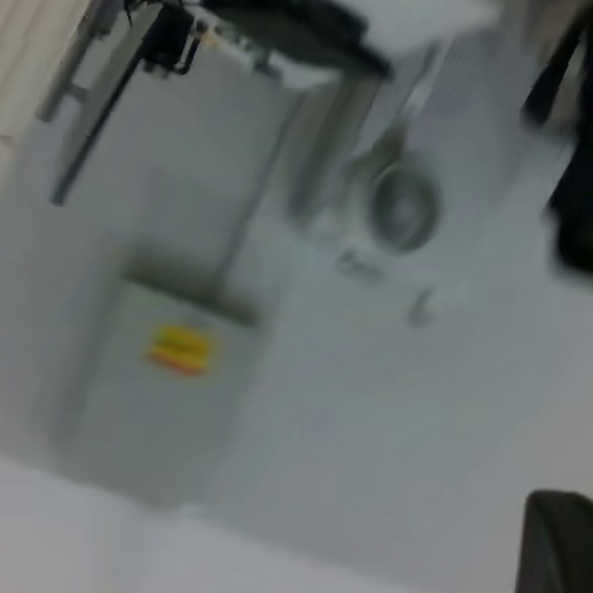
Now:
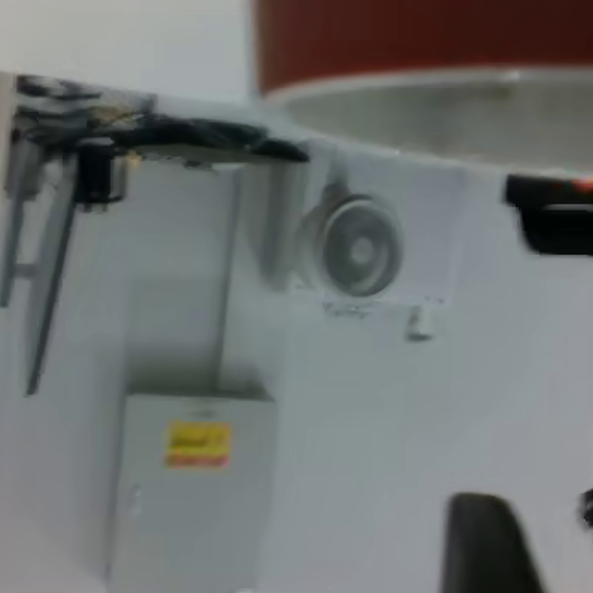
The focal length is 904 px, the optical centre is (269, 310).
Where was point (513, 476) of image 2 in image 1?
[465, 480]
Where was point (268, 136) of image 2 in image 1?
[367, 29]
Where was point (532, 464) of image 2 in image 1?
[487, 475]
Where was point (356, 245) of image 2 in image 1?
[401, 201]
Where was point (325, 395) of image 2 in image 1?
[312, 345]
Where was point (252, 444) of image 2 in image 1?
[227, 370]
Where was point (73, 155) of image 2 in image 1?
[156, 6]
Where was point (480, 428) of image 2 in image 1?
[449, 425]
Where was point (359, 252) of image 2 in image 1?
[401, 209]
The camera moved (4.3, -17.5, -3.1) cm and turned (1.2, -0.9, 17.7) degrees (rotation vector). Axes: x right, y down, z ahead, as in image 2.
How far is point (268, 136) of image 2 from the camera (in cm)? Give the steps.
In image 1: (367, 29)
Lens distortion: small
With the camera's turn undone = (367, 29) rotated by (-1.2, 0.9, -17.7) degrees = (294, 31)
Parallax in y = 31 - 136 = -105 px
Pixels from centre = 31 - 310 = -279 px
Depth = (focal length * move down - pixels from centre * move ahead) / parallax = (904 * (-17.5) - (-279) * (-3.1)) / (-105) = (-15820 - 864.9) / (-105) = -16684.9 / (-105) = 158.9 cm
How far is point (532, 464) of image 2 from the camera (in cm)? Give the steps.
In image 1: (487, 475)
Lens distortion: small
With the camera's turn undone = (487, 475) rotated by (-1.2, 0.9, -17.7) degrees = (546, 418)
Parallax in y = 418 - 464 = -46 px
Pixels from centre = 418 - 310 = 108 px
Depth = (focal length * move down - pixels from centre * move ahead) / parallax = (904 * (-17.5) - 108 * (-3.1)) / (-46) = (-15820 - (-334.8)) / (-46) = -15485.2 / (-46) = 336.6 cm
